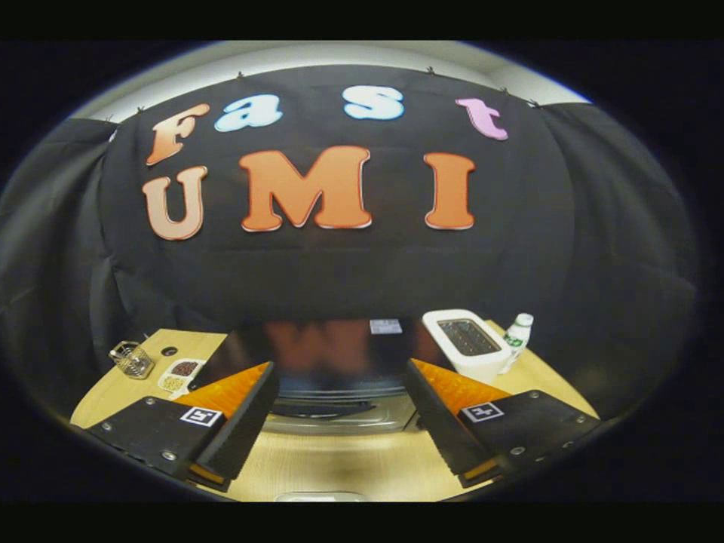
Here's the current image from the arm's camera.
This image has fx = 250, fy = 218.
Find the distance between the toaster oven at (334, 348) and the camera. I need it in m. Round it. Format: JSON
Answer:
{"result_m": 0.41}
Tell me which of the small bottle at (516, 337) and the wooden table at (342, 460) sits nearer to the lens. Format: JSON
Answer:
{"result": "wooden table"}
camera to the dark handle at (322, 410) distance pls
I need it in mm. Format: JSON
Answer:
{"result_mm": 273}
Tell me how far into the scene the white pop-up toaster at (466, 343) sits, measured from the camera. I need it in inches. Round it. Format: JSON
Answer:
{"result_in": 20}
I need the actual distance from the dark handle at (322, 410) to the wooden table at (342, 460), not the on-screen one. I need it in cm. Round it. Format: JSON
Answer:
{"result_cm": 15}
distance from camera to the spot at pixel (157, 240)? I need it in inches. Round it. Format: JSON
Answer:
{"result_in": 25}
